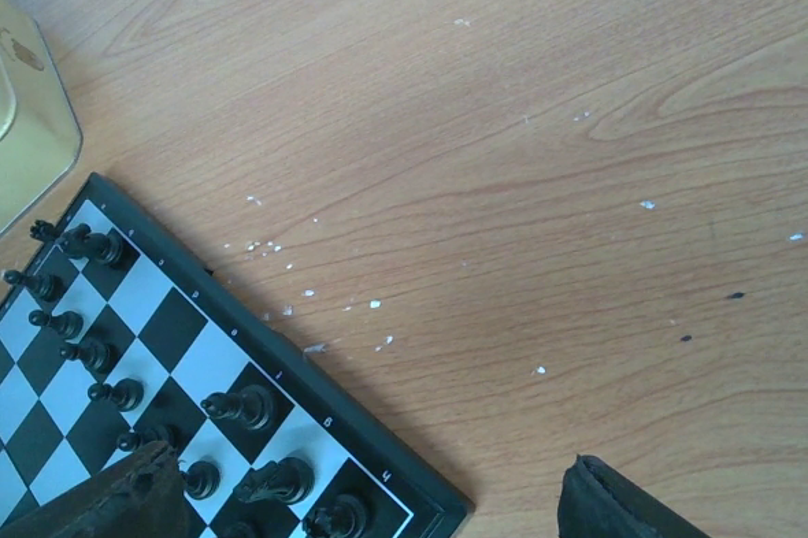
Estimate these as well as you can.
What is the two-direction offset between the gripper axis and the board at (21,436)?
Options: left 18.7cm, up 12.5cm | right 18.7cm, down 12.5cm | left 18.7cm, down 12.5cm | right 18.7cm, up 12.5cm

left 18.7cm, down 12.5cm

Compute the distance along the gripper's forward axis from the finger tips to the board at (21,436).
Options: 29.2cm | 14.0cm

14.0cm

